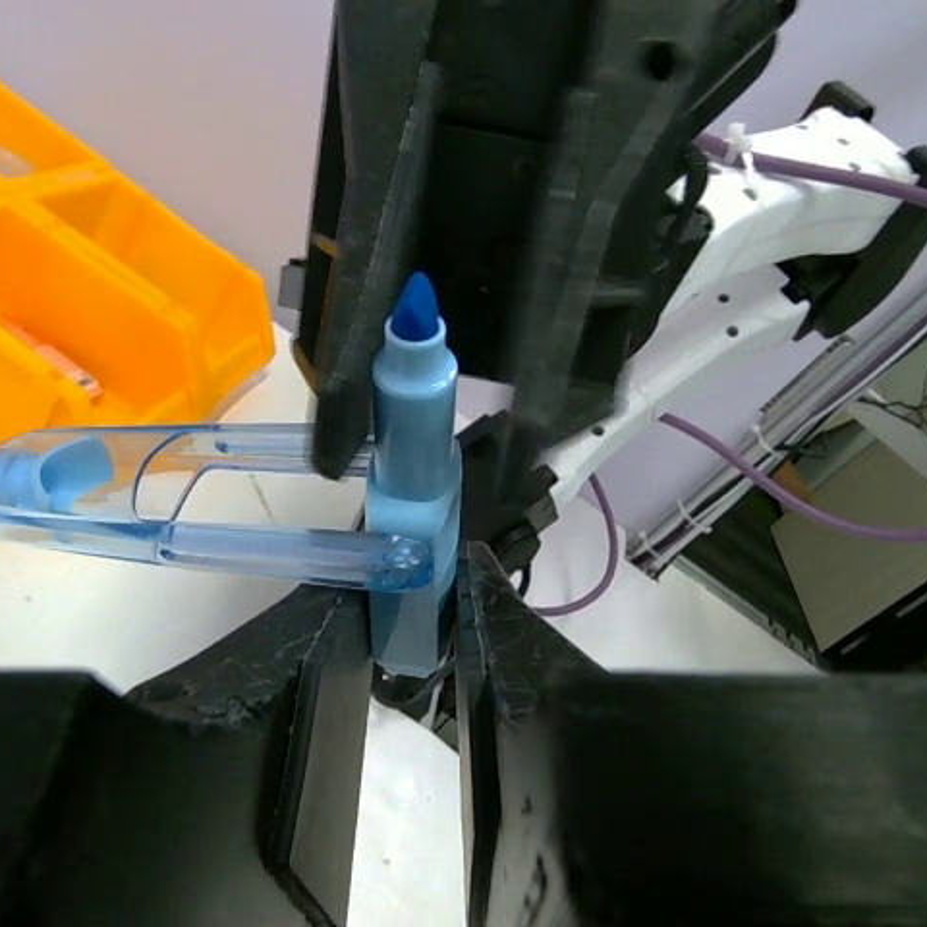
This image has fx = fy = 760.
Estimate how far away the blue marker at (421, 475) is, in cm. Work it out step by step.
Actual span ≈ 1.3 cm
Opposite edges: (369, 473), (460, 477)
Apparent span = sqrt((460 - 369)^2 + (477 - 473)^2) = 91 px
Depth = focal length * actual span / apparent span = 760 * 1.3 / 91 = 10.9 cm
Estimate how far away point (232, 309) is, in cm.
60.3
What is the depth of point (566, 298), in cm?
10.6
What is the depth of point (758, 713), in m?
0.03
